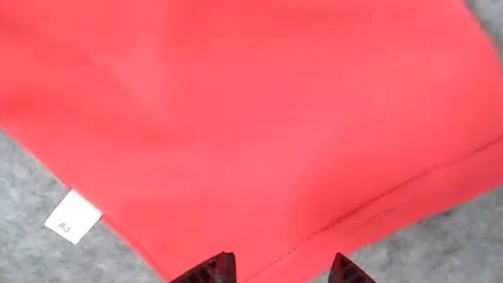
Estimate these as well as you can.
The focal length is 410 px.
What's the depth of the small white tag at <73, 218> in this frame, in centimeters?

18.0 centimeters.

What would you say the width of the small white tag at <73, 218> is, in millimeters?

17 millimeters.

